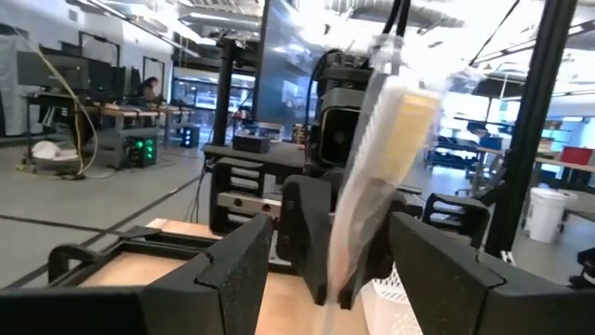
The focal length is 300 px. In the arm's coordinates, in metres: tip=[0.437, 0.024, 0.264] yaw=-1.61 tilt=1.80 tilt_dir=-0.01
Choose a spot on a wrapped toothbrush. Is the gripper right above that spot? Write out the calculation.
Wrapped toothbrush: pixel (376, 167)
Where the gripper would land: (327, 223)
Offset right in the picture ≈ 0.012 m
Offset up in the picture ≈ -0.013 m, ignoring height (the point only appears above the landing spot because of the viewpoint)
Picture right, in the arm's axes = (cos(yaw), sin(yaw)) = (cos(-1.61), sin(-1.61)) = (-0.039, -0.999)
Picture up, in the arm's axes = (-sin(yaw), cos(yaw)) = (0.999, -0.039)
Move = offset right * picture right + offset up * picture up = 0.012 * (-0.039, -0.999) + (-0.013) * (0.999, -0.039) = (-0.013, -0.011) m
Target = tip + move = (0.437, 0.024) + (-0.013, -0.011) = (0.424, 0.013) m
Distance to move = sqrt((-0.013)^2 + (-0.011)^2) = 0.017 m
Lined up (within 0.02 m)? 0.017 < 0.02, so yes
